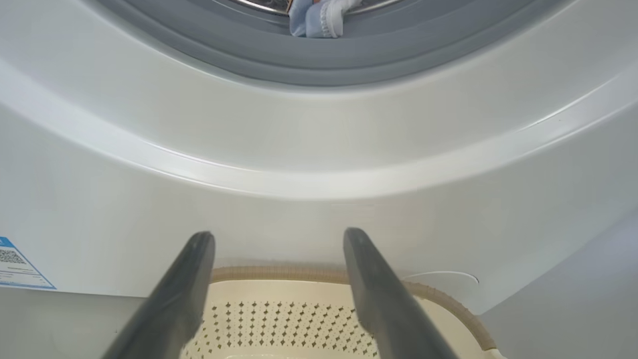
camera depth of pixel 548,233 (m): 0.297
range to the washer at 289,148 (m): 0.224
pixel 300,84 distance to camera (m): 0.191
